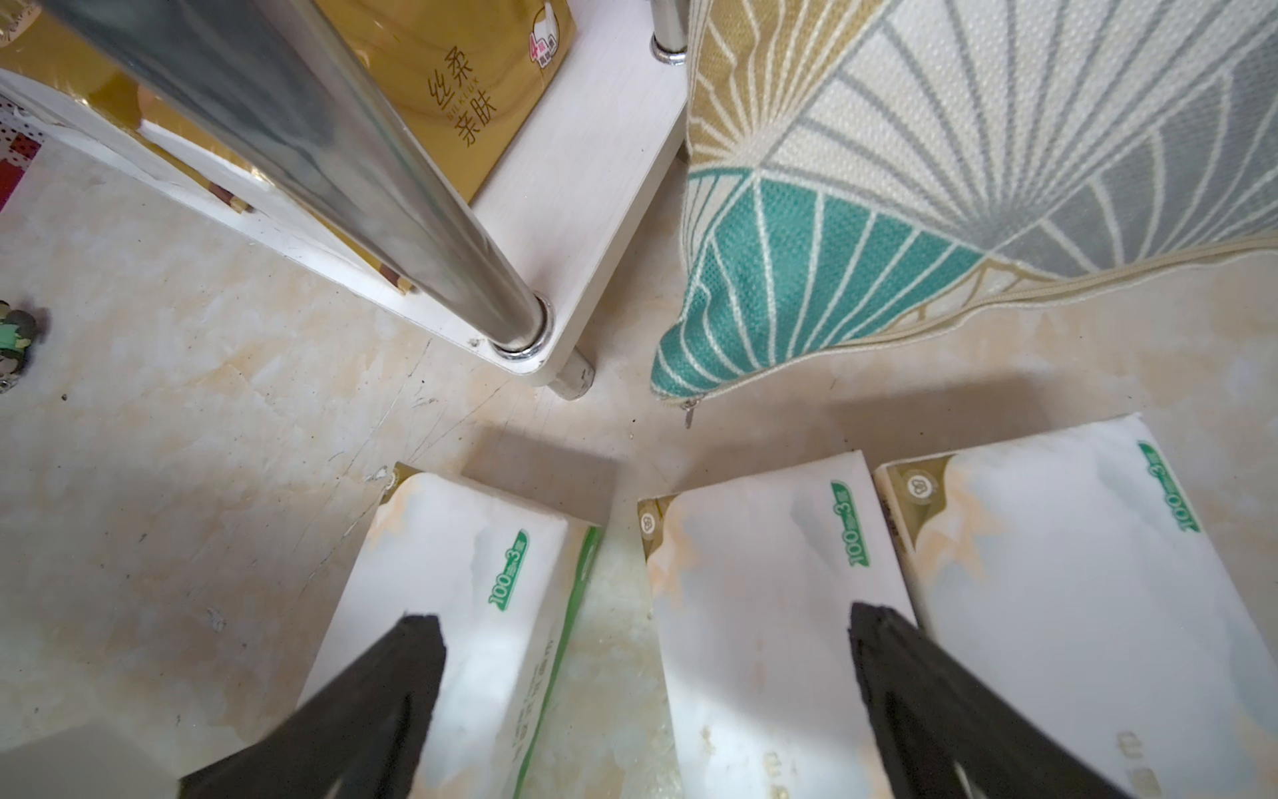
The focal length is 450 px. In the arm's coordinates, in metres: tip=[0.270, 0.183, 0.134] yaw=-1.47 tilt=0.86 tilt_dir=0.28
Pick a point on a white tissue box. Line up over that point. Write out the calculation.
White tissue box: pixel (468, 556)
Spot straight below the gripper: (684, 622)
Gap right in the picture ≈ -0.087 m
Gap up in the picture ≈ 0.020 m
Picture right, in the arm's axes = (cos(yaw), sin(yaw)) = (cos(-1.47), sin(-1.47)) = (0.101, -0.995)
Picture up, in the arm's axes = (-sin(yaw), cos(yaw)) = (0.995, 0.101)
Move = gap right × picture right + gap up × picture up = -0.087 × (0.101, -0.995) + 0.020 × (0.995, 0.101) = (0.011, 0.089) m
Target = tip + move = (0.270, 0.183) + (0.011, 0.089) = (0.281, 0.272) m
Length of the move = √(0.011² + 0.089²) = 0.090 m
Lined up before moving (within 0.02 m)? 0.090 ≥ 0.02, so no
